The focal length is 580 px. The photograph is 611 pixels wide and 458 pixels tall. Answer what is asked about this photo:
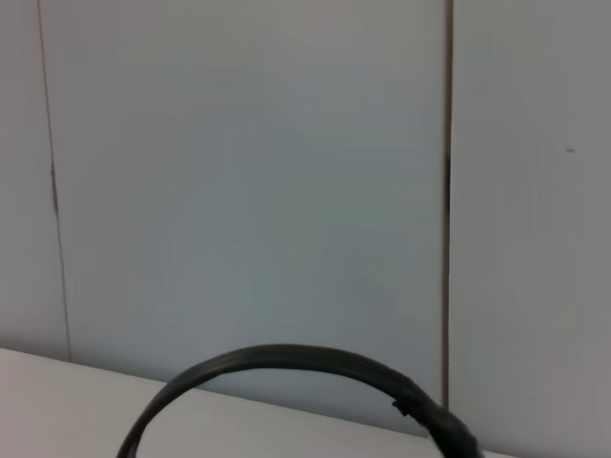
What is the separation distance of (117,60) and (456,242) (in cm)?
33.5

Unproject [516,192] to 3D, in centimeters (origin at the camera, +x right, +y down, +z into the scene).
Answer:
(13.8, -2.6, 39.1)

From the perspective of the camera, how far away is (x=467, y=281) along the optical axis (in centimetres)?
41.6

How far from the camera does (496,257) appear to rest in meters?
0.405

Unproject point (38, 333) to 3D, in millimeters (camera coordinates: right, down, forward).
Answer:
(-293, 111, 626)

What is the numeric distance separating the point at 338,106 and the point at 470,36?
104 mm

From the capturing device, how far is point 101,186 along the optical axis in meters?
0.553

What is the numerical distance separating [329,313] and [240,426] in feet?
0.370

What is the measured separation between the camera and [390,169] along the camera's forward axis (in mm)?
427

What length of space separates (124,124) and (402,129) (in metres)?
0.261

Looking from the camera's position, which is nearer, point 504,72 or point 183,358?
point 504,72

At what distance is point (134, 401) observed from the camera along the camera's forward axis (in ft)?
1.650

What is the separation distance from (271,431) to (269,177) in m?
0.200

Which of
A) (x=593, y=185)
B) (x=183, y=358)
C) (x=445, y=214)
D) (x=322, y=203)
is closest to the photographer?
(x=593, y=185)

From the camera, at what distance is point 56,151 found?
570mm

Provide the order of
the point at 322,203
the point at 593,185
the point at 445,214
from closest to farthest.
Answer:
the point at 593,185
the point at 445,214
the point at 322,203

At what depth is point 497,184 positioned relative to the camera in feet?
1.300

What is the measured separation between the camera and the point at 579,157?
1.218ft

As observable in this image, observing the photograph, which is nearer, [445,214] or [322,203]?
[445,214]

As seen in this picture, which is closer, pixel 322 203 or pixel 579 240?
pixel 579 240

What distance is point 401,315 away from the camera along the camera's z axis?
0.443m

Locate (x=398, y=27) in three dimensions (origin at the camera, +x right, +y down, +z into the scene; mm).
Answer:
(61, -142, 407)

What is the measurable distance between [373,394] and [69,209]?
13.60 inches
